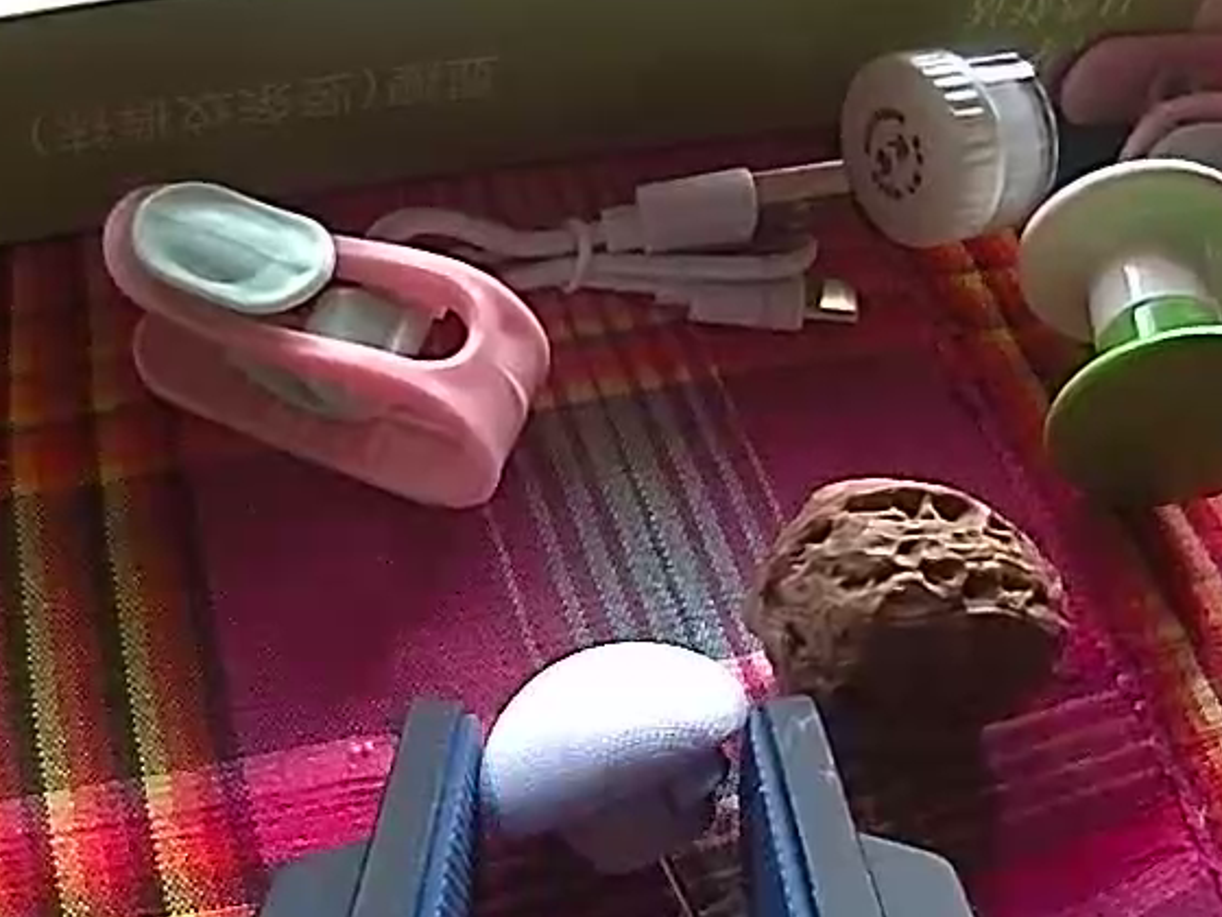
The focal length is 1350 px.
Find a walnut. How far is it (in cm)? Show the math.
Location: (913, 605)
Edge pixels: (757, 592), (1064, 614)
Apparent size = sqrt((1064 - 757)**2 + (614 - 592)**2) = 308 px
True size ~ 2.9 cm
Distance = focal length * true size / apparent size = 1350 * 2.9 / 308 = 12.7 cm
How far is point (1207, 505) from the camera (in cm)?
16.4
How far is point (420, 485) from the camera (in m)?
0.14
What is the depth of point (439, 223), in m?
0.16
